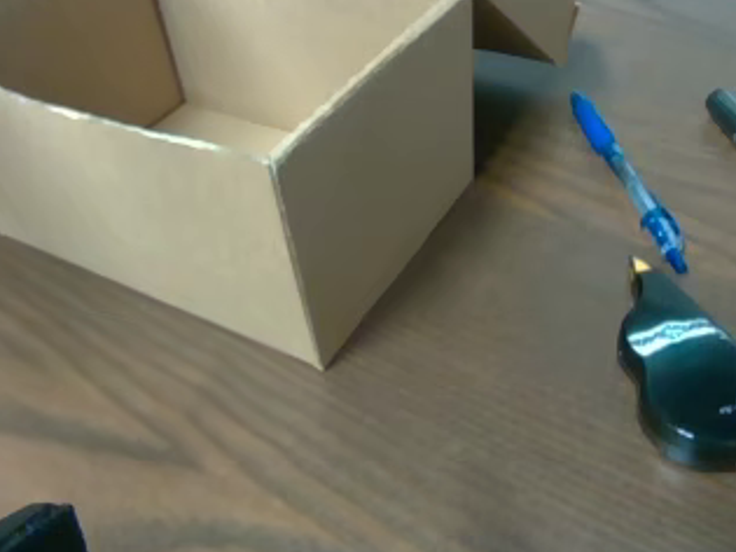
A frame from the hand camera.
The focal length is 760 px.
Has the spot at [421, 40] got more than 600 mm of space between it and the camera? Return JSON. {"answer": false}
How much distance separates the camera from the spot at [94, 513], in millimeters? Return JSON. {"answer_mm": 264}
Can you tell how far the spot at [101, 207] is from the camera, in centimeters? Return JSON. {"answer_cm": 30.2}
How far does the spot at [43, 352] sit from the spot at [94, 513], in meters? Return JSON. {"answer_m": 0.086}
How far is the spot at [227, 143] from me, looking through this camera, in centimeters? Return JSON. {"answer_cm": 41.8}
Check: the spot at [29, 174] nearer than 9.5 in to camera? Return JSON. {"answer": false}
